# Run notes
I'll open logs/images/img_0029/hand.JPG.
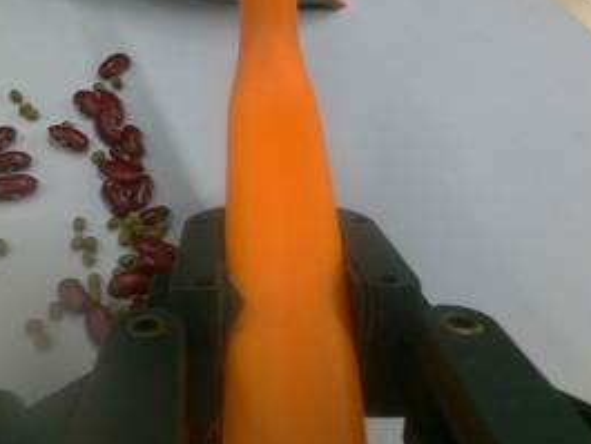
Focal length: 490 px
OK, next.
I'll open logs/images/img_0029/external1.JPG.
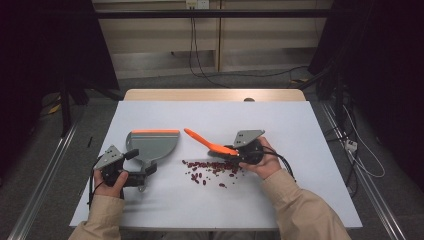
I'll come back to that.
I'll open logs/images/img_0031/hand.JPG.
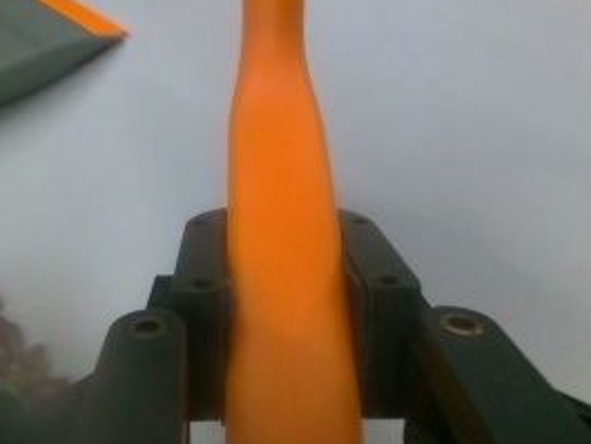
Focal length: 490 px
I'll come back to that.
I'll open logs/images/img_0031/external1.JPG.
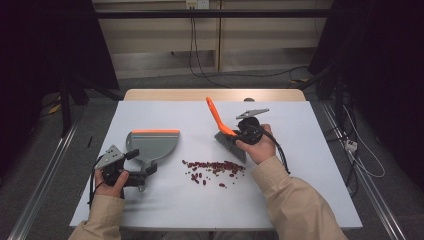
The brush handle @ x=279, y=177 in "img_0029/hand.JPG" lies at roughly 80 millimetres from the camera.
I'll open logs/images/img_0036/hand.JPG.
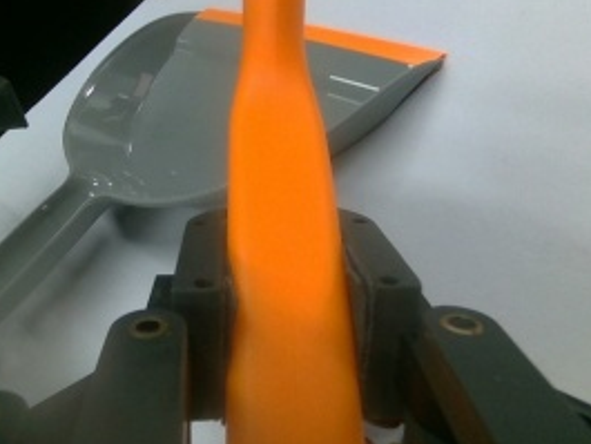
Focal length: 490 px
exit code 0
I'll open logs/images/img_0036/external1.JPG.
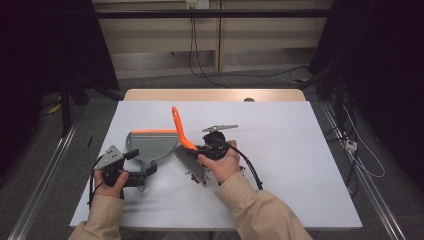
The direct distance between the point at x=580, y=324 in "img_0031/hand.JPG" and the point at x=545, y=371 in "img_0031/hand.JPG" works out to 21 millimetres.
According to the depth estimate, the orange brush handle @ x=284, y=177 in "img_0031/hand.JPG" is 77 millimetres from the camera.
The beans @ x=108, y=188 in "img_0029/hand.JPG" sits 163 millimetres from the camera.
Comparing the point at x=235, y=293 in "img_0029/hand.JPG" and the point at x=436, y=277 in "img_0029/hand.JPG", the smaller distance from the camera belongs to the point at x=235, y=293 in "img_0029/hand.JPG".
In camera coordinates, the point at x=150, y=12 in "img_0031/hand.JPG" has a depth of 265 millimetres.
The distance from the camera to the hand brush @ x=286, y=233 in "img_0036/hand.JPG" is 81 millimetres.
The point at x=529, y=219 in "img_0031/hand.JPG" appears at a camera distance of 191 millimetres.
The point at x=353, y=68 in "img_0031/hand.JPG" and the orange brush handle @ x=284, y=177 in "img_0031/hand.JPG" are 174 millimetres apart.
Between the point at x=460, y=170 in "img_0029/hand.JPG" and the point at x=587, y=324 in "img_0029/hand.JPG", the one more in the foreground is the point at x=587, y=324 in "img_0029/hand.JPG".
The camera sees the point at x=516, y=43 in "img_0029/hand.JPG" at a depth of 294 millimetres.
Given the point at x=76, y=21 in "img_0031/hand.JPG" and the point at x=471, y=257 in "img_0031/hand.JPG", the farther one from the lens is the point at x=76, y=21 in "img_0031/hand.JPG".
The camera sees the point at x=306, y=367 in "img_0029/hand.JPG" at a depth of 75 millimetres.
